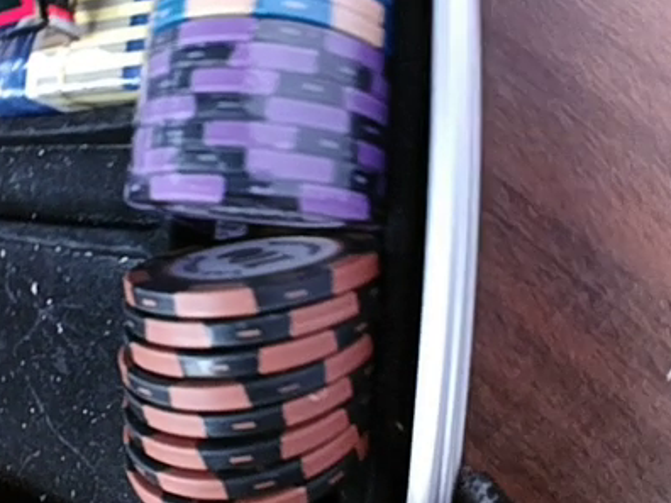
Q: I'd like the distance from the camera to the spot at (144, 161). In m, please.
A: Somewhere near 0.083 meters.
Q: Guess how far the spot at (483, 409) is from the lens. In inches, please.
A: 3.9 inches from the camera.
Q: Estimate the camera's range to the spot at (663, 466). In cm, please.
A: Its depth is about 8.8 centimeters.
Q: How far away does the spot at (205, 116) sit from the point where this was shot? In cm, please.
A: Close to 7.8 centimeters.
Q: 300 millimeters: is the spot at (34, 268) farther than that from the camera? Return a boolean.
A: false
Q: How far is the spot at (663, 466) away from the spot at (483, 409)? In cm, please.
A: 3.6 centimeters
